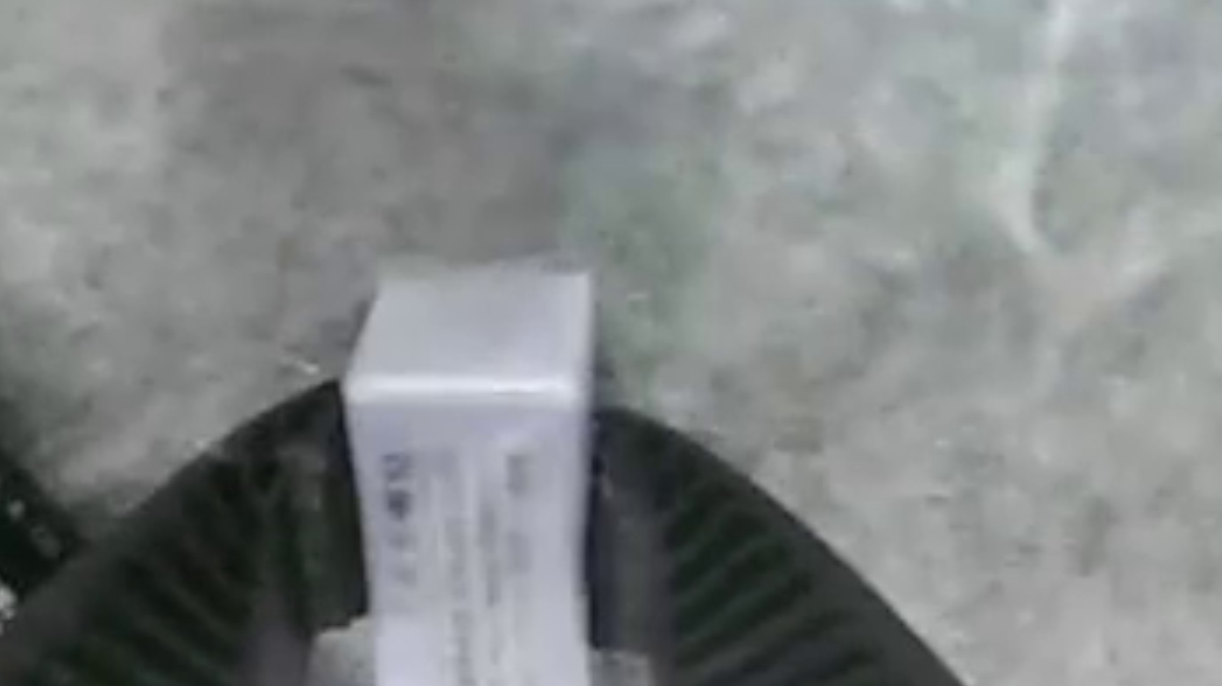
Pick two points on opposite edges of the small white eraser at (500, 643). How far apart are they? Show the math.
Physical span: about 1.7 cm
Edges: (374, 644), (588, 643)
Span in pixels = sqrt((588 - 374)^2 + (644 - 643)^2) = 214 px
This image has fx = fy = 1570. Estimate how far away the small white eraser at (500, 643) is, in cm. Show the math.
Depth = focal length * physical span / span in pixels = 1570 * 1.7 / 214 = 12.5 cm
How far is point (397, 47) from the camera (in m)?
0.114
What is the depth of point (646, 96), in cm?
11.5
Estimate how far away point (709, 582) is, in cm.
10.9
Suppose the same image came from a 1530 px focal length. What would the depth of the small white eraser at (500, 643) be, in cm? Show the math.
Depth = focal length * physical span / span in pixels = 1530 * 1.7 / 214 = 12.2 cm
